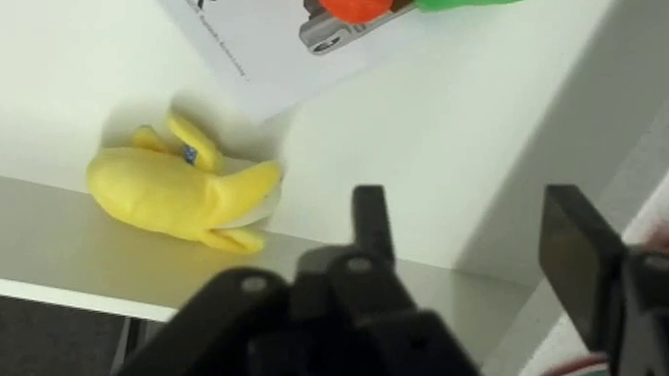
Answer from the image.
<question>How far away does the yellow plush banana at <162, 192> sit from the point where this was shot?</question>
<answer>41.8 cm</answer>
<question>Which one is farther, camera-wise: the surface at <558, 27> or the surface at <213, 302>?</question>
<answer>the surface at <558, 27></answer>
<question>Guess how far the surface at <566, 354> is from the lens.</question>
<answer>40.9 cm</answer>
<question>distance from camera to the surface at <477, 99>?</question>
<answer>47.5 cm</answer>
